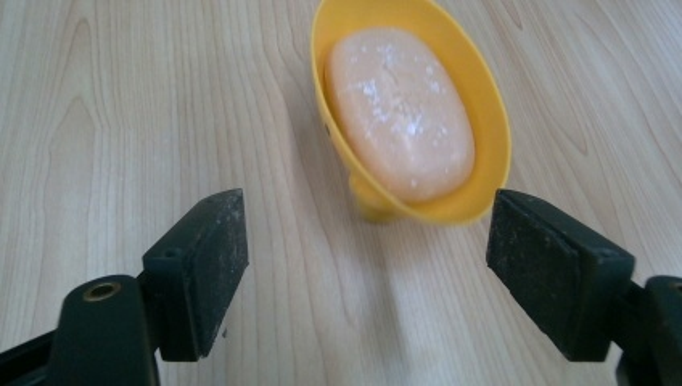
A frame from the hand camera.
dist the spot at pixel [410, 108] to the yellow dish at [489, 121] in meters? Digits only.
0.037
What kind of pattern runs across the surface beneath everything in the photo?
Woodgrain
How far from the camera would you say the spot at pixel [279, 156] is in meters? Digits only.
0.191
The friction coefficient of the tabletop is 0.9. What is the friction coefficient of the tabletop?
The tabletop's friction coefficient is 0.9.
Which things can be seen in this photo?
A yellow oval dish holding a smooth pale pink item, a light wooden surface and two black gripper fingers are in view.
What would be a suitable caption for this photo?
A robot gripper reaches toward a yellow dish with a rounded pale pink item in it.
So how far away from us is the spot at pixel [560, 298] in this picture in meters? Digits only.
0.074
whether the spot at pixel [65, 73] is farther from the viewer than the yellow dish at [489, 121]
yes
